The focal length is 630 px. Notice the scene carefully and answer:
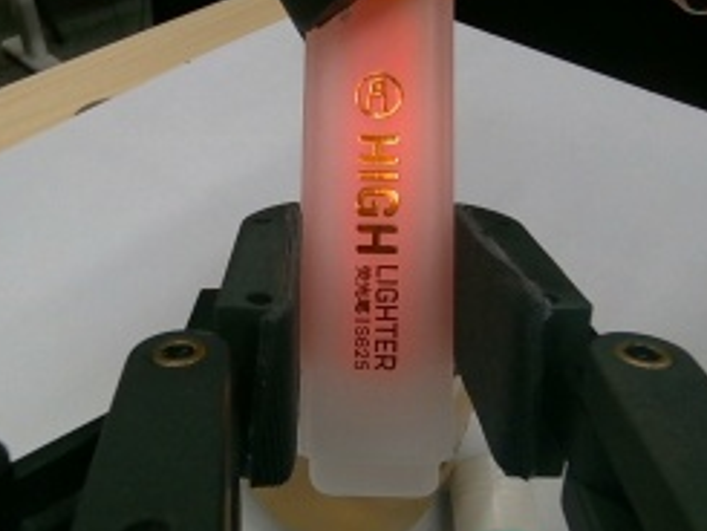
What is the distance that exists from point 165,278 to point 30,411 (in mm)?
77

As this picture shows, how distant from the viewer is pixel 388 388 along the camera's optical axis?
90 mm

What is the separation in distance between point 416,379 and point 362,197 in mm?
27

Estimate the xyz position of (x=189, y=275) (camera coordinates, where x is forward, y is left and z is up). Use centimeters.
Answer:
(27.8, 7.4, -0.4)

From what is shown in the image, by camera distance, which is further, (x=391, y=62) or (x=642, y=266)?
(x=642, y=266)

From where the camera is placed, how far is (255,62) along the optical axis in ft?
1.36

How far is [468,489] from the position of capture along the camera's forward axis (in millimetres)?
196

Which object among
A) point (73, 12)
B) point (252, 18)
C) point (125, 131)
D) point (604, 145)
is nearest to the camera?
point (125, 131)

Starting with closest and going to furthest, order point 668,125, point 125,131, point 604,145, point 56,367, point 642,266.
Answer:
point 56,367
point 642,266
point 125,131
point 604,145
point 668,125

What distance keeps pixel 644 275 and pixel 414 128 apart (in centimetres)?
25.1

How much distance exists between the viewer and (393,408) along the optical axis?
9.0cm

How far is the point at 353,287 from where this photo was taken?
0.294ft

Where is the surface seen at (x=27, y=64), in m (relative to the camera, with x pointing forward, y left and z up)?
(1.536, 0.822, 0.506)

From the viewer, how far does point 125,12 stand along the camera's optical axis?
70.64 inches

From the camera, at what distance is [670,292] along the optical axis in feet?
0.97

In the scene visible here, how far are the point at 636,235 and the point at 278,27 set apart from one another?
288 mm

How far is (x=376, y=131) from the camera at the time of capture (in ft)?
0.29

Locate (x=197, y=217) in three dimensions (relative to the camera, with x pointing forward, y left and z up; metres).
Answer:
(0.304, 0.077, 0.023)

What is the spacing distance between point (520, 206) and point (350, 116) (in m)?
0.26

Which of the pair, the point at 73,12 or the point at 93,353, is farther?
the point at 73,12

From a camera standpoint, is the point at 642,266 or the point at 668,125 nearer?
the point at 642,266

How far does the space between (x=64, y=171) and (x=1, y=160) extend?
0.04 m

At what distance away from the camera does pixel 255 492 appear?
7.55 inches
